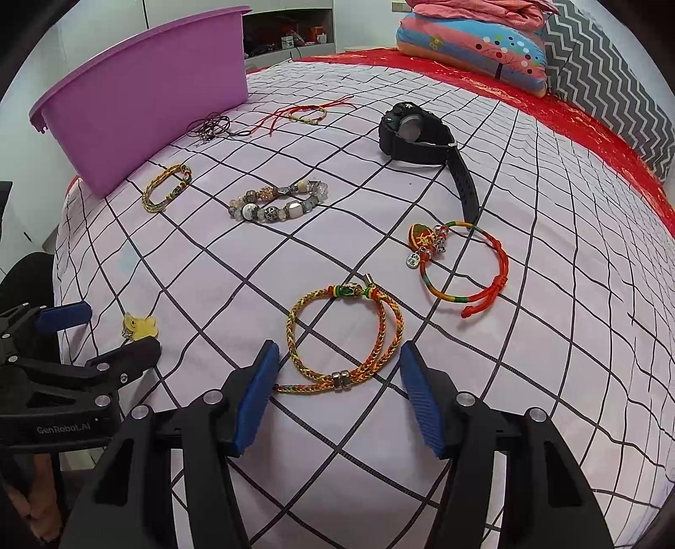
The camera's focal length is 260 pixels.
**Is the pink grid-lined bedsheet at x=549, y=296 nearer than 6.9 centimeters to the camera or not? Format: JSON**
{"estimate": false}

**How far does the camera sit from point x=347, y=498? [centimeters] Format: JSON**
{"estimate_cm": 8.3}

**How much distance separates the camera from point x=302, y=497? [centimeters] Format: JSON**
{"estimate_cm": 8.4}

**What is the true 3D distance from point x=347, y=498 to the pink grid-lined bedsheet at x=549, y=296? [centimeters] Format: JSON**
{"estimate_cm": 16.7}

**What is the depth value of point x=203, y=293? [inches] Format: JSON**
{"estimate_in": 5.5}

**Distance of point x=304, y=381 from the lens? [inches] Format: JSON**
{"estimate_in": 4.4}

